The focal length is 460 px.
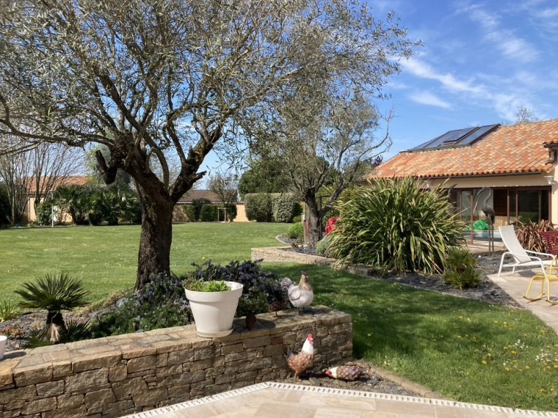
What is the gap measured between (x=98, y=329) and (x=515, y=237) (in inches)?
338

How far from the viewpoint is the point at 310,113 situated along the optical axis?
20.4 ft

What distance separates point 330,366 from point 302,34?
398 centimetres

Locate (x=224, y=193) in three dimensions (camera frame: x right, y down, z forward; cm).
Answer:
(-462, -127, 3845)

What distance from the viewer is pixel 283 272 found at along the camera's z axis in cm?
1044

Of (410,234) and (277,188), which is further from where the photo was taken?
(277,188)

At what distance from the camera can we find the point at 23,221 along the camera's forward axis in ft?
102

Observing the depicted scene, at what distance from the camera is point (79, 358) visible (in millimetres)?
3473

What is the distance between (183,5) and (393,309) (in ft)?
17.0

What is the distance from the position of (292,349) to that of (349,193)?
9.11 m

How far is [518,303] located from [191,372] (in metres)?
5.91

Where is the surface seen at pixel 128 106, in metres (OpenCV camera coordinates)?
(-1.87, -1.27, 5.62)

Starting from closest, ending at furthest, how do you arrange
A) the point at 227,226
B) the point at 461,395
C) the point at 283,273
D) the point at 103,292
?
the point at 461,395
the point at 103,292
the point at 283,273
the point at 227,226

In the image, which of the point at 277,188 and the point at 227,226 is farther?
the point at 227,226

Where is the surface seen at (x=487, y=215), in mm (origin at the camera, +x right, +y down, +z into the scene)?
(5835, 174, 12802)

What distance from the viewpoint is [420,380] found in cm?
441

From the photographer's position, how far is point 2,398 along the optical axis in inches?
125

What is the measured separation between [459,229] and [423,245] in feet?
3.87

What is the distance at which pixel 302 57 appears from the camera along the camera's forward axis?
572cm

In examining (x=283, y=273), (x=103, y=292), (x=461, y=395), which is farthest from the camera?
(x=283, y=273)

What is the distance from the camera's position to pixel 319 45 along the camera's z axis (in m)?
5.83

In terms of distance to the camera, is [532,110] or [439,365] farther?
[532,110]

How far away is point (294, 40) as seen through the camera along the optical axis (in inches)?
226
